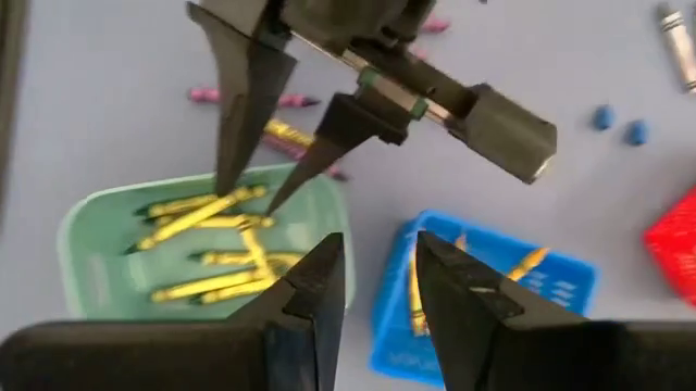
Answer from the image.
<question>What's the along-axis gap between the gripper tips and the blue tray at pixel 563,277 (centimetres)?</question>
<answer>approx. 14.2 centimetres</answer>
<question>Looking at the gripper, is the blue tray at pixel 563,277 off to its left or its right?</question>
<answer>right</answer>
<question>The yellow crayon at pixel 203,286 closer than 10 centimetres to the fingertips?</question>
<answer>no</answer>
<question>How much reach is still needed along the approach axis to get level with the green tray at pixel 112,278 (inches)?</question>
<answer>approx. 3.8 inches</answer>
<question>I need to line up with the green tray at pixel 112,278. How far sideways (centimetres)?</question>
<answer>left by 16.1 centimetres</answer>
